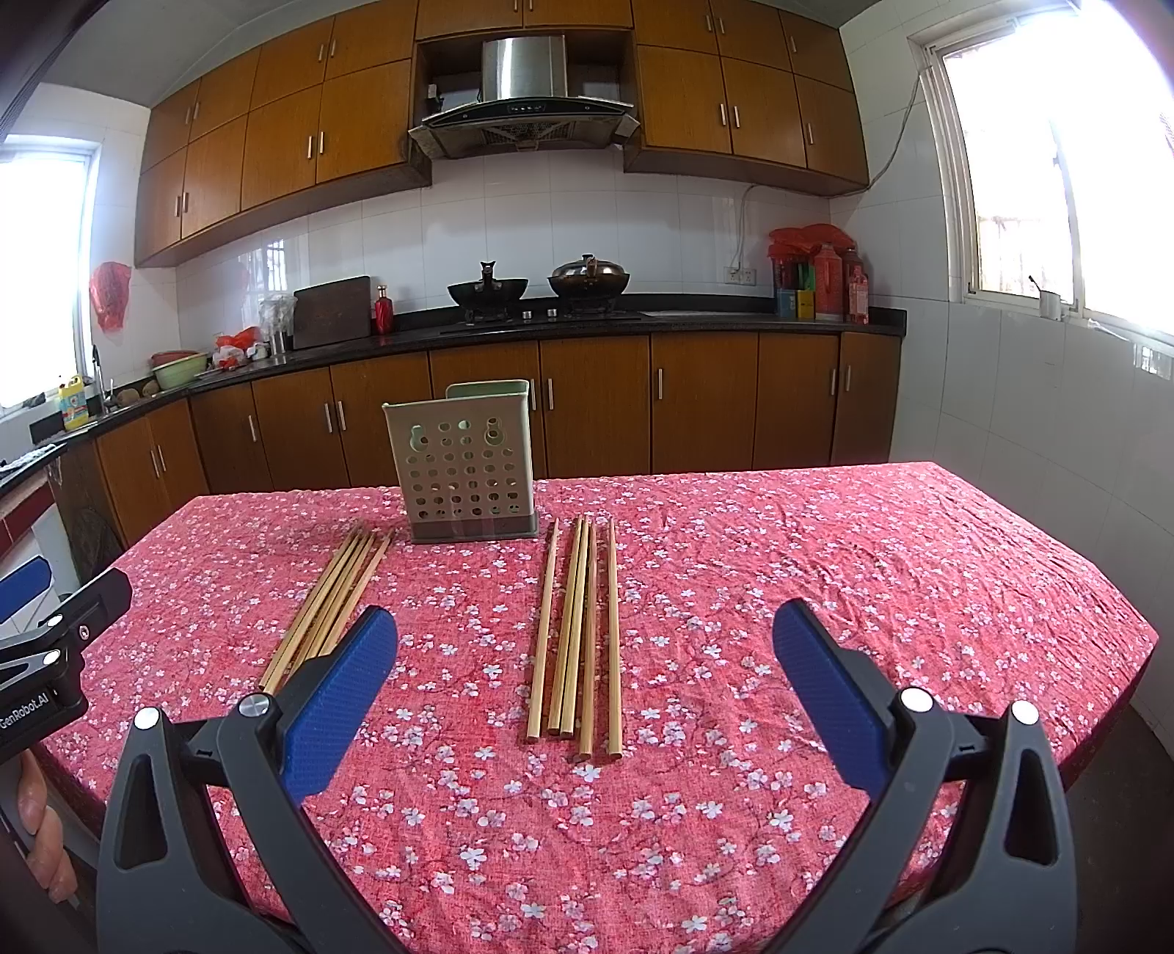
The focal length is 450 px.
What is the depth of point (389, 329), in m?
1.889
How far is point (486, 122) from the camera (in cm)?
132.0
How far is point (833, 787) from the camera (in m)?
0.175
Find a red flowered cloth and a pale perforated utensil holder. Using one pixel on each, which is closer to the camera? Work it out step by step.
Red flowered cloth: pixel (475, 836), depth ≈ 16.7 cm
Pale perforated utensil holder: pixel (462, 448), depth ≈ 41.0 cm
Compare the depths: 16.7 < 41.0
Closer: red flowered cloth
